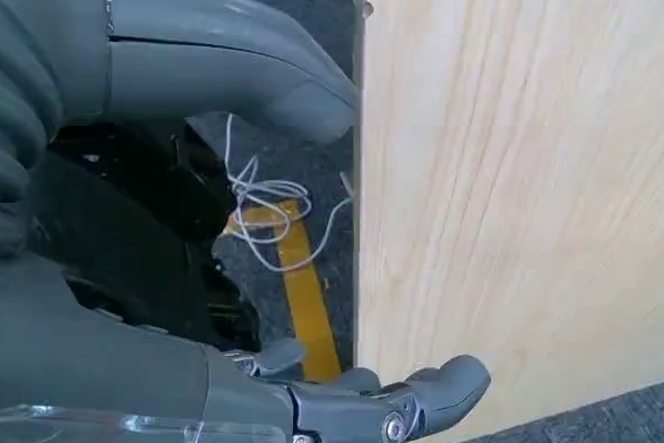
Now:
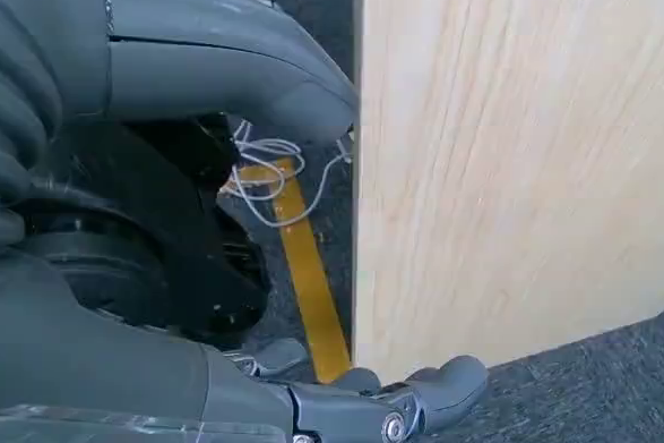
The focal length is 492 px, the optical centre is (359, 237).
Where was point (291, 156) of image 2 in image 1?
[297, 199]
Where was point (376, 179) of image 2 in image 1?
[379, 240]
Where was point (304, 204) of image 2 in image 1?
[310, 249]
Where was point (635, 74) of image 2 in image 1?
out of view
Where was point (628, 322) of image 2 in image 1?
[654, 381]
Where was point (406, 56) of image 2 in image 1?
[413, 107]
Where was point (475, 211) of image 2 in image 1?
[490, 272]
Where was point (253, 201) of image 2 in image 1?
[257, 244]
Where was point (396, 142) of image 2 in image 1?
[402, 200]
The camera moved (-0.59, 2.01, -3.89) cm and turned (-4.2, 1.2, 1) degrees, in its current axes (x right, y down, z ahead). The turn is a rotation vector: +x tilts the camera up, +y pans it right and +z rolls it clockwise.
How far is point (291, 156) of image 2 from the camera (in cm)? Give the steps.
Same point in image 1: (297, 199)
Lens distortion: small
With the camera's turn undone = (297, 199) rotated by (4.2, -1.2, -1) degrees = (285, 163)
Disparity in y = 163 - 156 = 7 px, too small to triangulate
Estimated depth ≈ 109.2 cm
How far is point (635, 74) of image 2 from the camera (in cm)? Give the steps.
Same point in image 1: out of view, so can't triangulate
Estimated depth ≈ 34.5 cm
